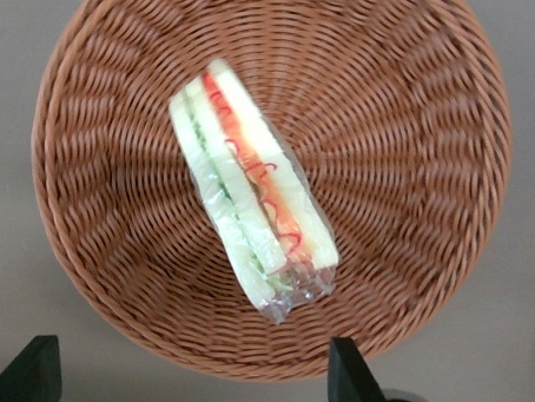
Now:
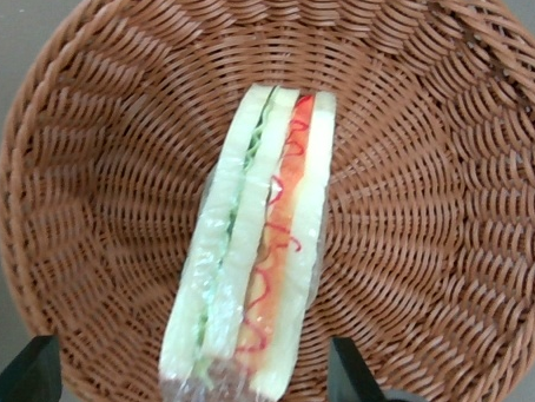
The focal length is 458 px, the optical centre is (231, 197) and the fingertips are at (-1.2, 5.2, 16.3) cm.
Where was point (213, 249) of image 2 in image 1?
[226, 213]
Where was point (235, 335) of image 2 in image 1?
[278, 248]
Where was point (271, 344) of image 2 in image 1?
[303, 233]
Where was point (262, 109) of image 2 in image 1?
[186, 107]
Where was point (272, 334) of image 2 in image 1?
[299, 227]
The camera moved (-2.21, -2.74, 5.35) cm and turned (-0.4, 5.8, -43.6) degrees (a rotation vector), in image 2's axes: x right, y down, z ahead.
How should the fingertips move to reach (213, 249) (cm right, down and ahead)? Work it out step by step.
In image 1: (226, 213)
Lens distortion: small
Corrected for the turn = (226, 213) rotated by (0.4, -5.8, 43.6) degrees = (175, 185)
Shift in y = 185 − 249 = -64 px
Pixels from centre = 185 − 197 = -12 px
Depth = (focal length × move down − pixels from centre × move ahead) / shift = (458 × (-2.74) − (-12) × 5.35) / (-64) = (-1254.92 − (-64.2)) / (-64) = -1190.72 / (-64) = 18.6 cm
Right of the camera = (x − centre x) × depth / focal length = (213 − 231) × 18.6 / 458 = -0.7 cm
Down from the camera = (y − centre y) × depth / focal length = (249 − 197) × 18.6 / 458 = 2.1 cm
Offset = (right, down, depth) − fingertips = (-0.7, 2.1, 18.6) − (-1.2, 5.2, 16.3) = (0.5, -3.1, 2.3) cm
Is that point where the fingertips would close? no
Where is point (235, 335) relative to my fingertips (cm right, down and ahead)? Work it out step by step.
In image 1: (278, 248)
Lens distortion: small
Corrected for the turn = (278, 248) rotated by (0.4, -5.8, 43.6) degrees = (189, 247)
Shift in y = 247 − 335 = -88 px
Pixels from centre = 247 − 197 = 50 px
Depth = (focal length × move down − pixels from centre × move ahead) / shift = (458 × (-2.74) − 50 × 5.35) / (-88) = (-1254.92 − 267.5) / (-88) = -1522.42 / (-88) = 17.3 cm
Right of the camera = (x − centre x) × depth / focal length = (235 − 231) × 17.3 / 458 = 0.2 cm
Down from the camera = (y − centre y) × depth / focal length = (335 − 197) × 17.3 / 458 = 5.2 cm
Offset = (right, down, depth) − fingertips = (0.2, 5.2, 17.3) − (-1.2, 5.2, 16.3) = (1.4, 0.0, 1.0) cm
Is that point where the fingertips would close? maybe
